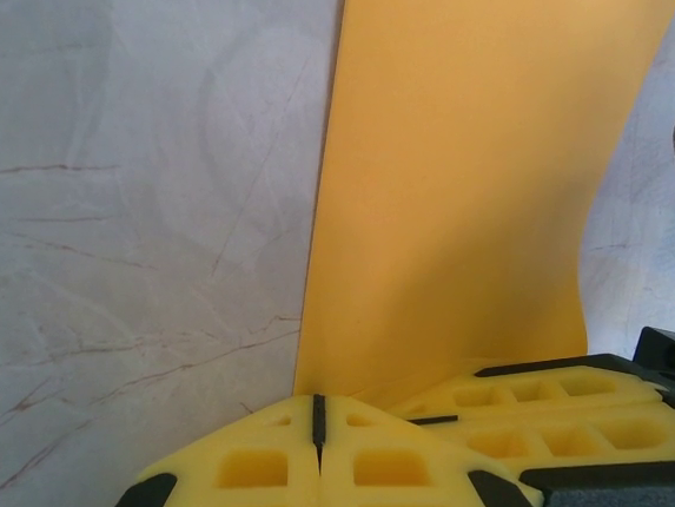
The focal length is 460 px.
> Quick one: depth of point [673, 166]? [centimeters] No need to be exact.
16 centimeters
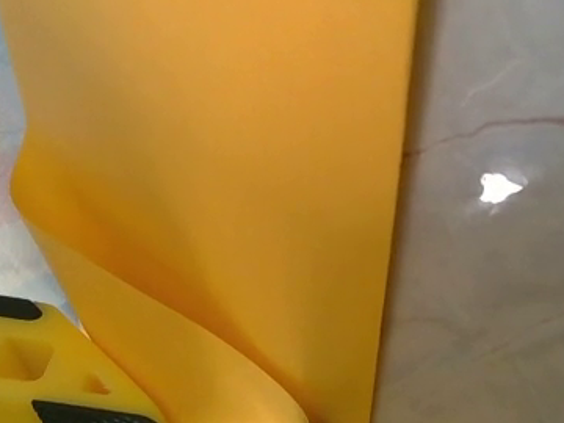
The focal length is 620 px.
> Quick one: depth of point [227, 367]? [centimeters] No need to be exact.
10 centimeters
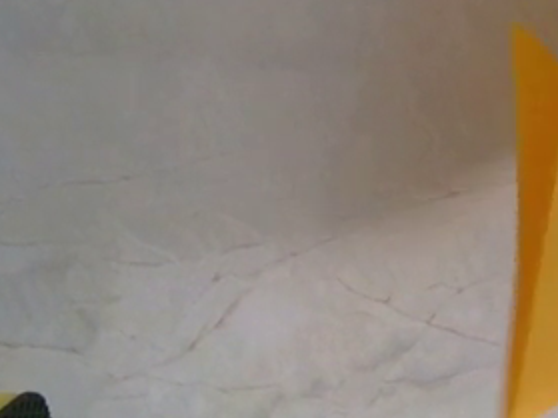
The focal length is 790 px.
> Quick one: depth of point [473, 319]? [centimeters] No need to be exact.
24 centimeters
